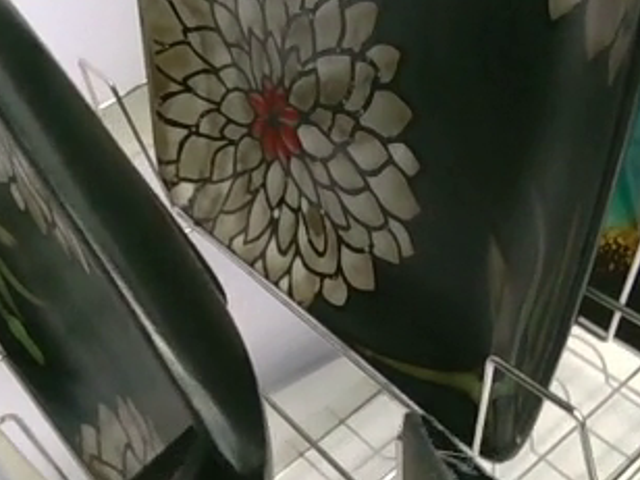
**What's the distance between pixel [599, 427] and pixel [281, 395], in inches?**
9.4 in

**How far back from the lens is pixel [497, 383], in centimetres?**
21.7 cm

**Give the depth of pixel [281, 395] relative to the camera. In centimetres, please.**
61.9 cm

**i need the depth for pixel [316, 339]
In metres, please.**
0.652 m

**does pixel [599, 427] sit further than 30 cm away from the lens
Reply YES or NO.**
YES

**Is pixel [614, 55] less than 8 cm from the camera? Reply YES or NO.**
NO

